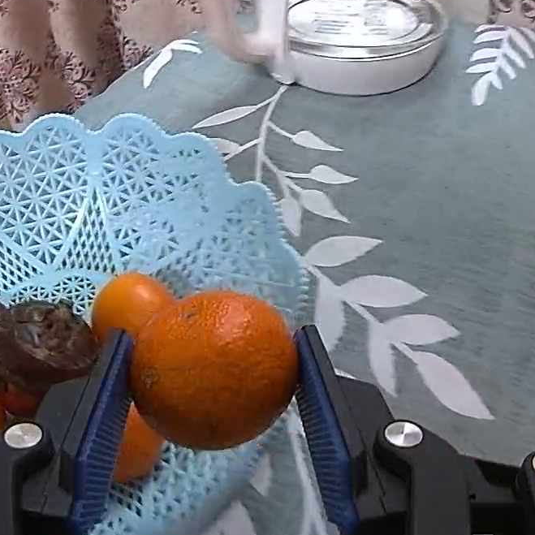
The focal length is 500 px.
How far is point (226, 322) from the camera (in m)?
0.10
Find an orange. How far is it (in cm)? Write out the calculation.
Pixel: (215, 364)
Opposite edges: (131, 369), (296, 369)
Span in the image = 296 − 131 = 165 px
Physical span ≈ 3.6 cm
Depth = focal length × physical span / span in the image = 500 × 3.6 / 165 = 10.9 cm
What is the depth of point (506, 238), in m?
0.23
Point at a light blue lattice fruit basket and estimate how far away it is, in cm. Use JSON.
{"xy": [48, 209], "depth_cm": 25.1}
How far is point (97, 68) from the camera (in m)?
0.71
